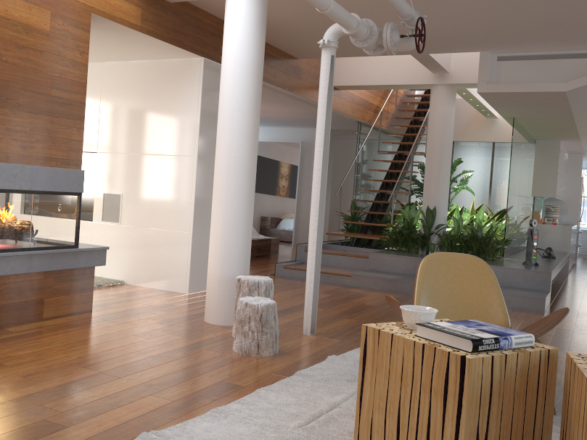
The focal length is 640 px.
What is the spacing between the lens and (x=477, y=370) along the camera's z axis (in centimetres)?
220

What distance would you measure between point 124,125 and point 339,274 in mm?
3007

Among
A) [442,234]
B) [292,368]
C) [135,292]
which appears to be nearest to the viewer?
[292,368]

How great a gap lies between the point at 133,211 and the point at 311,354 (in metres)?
3.00

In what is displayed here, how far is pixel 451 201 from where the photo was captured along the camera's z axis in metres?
12.6

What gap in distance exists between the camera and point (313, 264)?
4.72 meters

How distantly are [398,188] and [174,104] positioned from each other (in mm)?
4869

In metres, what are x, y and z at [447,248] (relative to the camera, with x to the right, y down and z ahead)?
(1.95, 0.36, 8.26)

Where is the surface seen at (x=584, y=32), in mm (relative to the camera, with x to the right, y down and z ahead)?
(2695, -1738, 6051)

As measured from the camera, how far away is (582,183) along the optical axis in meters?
13.5

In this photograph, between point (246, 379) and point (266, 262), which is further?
point (266, 262)

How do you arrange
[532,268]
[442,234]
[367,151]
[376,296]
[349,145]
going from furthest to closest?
[349,145] > [367,151] > [442,234] > [532,268] > [376,296]

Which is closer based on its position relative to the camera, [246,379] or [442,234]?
[246,379]

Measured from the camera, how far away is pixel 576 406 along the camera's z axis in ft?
7.11

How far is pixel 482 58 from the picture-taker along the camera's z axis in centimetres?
701

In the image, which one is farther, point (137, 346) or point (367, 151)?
point (367, 151)

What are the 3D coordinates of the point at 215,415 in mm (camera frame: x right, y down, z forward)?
(-353, 880, 2900)

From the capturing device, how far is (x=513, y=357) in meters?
2.31

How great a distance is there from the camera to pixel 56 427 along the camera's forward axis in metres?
2.63

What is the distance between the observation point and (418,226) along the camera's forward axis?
31.1ft

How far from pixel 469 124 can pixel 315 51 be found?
5.82m

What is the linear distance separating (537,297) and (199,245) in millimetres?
3478

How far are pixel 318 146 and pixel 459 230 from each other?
429cm
